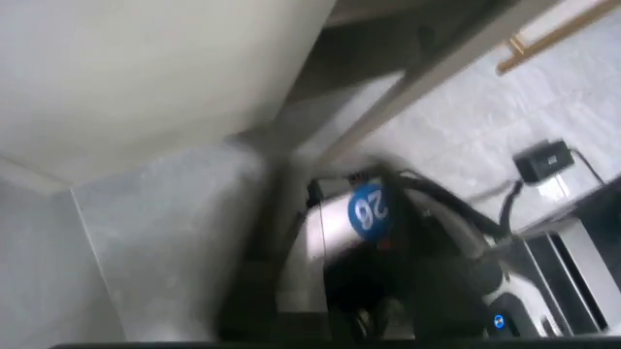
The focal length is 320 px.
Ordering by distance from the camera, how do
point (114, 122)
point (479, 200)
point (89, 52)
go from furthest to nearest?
1. point (479, 200)
2. point (114, 122)
3. point (89, 52)

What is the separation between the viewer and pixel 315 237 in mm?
516

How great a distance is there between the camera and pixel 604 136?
1.248 metres

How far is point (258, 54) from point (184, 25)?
124mm

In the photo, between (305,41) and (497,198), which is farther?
(497,198)

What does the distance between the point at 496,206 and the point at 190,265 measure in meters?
0.947

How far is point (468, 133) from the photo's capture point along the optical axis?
1.008 meters

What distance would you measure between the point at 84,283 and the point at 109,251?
0.107m

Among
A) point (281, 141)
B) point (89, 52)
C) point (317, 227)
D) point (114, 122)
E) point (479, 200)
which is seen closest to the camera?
point (89, 52)

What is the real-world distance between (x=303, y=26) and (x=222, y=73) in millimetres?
112

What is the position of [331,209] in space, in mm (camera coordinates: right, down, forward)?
(35, 54, 530)

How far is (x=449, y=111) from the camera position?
3.218ft

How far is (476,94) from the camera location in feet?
3.422

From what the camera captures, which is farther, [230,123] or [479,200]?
[479,200]

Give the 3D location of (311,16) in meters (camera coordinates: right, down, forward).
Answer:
(0.002, -0.183, 0.358)

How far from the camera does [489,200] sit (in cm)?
102.5

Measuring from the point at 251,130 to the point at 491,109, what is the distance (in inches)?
32.38

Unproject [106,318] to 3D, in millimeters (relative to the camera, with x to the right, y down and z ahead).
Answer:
(-359, 248, 546)

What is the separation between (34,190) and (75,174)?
55 mm

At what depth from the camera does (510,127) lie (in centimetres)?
108.3

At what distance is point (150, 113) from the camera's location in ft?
1.313

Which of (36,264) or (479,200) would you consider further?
(479,200)

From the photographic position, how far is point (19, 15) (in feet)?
0.637
